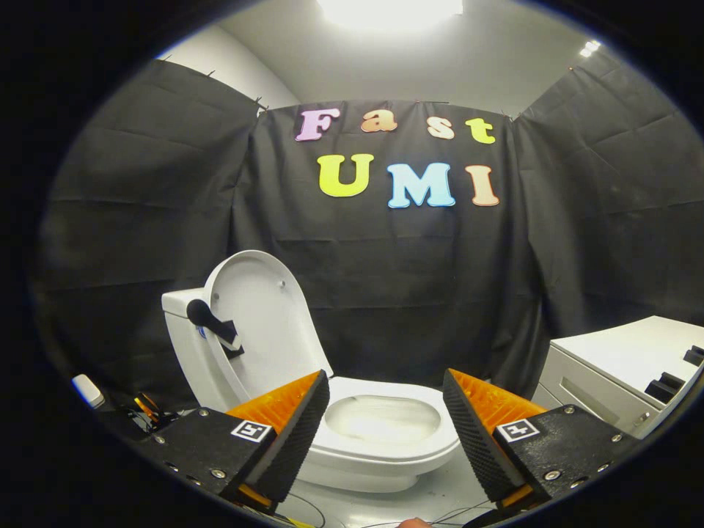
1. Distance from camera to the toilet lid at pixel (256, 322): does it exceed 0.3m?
Yes.
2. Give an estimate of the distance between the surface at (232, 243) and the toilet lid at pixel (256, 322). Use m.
0.828m.
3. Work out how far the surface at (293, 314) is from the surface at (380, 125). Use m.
1.440m.
